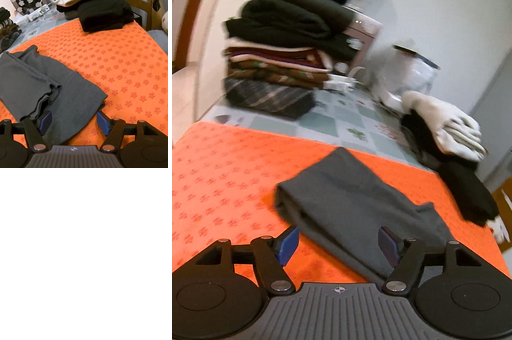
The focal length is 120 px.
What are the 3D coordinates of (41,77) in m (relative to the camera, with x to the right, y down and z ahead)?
(-0.087, -0.013, 0.225)

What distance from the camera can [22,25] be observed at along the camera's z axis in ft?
2.222

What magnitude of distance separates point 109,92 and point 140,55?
11.6 centimetres

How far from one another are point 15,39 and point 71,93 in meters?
0.604

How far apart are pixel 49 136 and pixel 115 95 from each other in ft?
0.421

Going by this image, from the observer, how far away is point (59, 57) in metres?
0.307

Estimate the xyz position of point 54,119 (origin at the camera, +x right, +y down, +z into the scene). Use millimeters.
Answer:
(-48, 58, 183)

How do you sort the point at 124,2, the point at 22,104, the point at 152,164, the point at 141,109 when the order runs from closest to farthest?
1. the point at 152,164
2. the point at 141,109
3. the point at 22,104
4. the point at 124,2

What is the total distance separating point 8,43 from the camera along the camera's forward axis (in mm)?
513

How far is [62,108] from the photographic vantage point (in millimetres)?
191

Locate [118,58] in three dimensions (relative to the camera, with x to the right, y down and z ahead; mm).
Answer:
(76, -57, 246)

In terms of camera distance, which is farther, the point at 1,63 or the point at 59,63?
the point at 1,63

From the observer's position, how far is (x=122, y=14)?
0.926ft

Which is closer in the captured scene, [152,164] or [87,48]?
[152,164]

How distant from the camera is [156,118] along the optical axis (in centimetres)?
15.1

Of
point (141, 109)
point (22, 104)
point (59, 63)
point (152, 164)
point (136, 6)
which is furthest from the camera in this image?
point (136, 6)

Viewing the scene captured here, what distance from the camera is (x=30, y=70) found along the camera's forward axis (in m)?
0.258

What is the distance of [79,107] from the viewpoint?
0.183 meters

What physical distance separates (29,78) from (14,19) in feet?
2.399

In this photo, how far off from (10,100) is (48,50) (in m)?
0.204

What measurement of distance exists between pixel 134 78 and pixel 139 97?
0.135ft

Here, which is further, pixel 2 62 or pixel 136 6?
pixel 136 6

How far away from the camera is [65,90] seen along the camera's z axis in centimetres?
20.6
